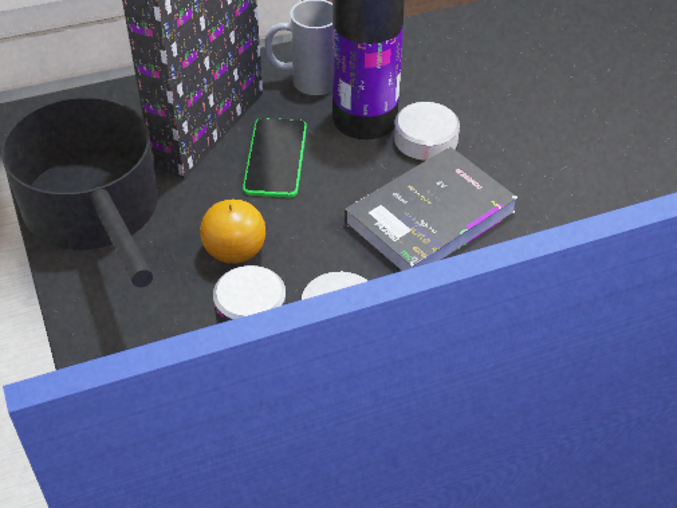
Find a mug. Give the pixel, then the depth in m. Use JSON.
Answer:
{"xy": [307, 46], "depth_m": 1.392}

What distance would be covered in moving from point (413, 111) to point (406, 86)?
10.2 centimetres

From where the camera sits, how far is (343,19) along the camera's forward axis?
126.4 cm

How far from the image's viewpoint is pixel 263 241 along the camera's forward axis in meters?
1.23

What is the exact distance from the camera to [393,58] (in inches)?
51.52

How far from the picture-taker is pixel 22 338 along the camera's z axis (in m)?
2.07

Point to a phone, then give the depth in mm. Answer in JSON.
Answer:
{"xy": [275, 157], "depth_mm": 1355}

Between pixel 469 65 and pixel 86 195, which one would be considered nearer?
pixel 86 195

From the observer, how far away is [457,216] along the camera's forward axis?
126.1 cm

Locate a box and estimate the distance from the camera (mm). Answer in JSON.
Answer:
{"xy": [192, 50], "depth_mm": 1241}

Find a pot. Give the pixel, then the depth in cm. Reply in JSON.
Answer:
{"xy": [79, 162], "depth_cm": 135.2}

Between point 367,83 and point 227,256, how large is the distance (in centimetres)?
29.6

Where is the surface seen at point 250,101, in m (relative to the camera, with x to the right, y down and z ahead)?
(-0.119, -0.207, 1.425)

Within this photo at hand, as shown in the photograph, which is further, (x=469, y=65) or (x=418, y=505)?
(x=469, y=65)

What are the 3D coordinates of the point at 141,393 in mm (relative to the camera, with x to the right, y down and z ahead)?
(-119, 85, 637)

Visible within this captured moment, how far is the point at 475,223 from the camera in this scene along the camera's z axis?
1.25m

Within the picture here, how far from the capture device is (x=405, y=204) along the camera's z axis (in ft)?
4.18

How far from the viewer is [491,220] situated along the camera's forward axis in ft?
4.18

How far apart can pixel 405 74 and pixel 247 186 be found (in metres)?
0.32

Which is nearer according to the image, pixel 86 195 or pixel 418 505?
pixel 418 505

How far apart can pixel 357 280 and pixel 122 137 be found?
1.179ft
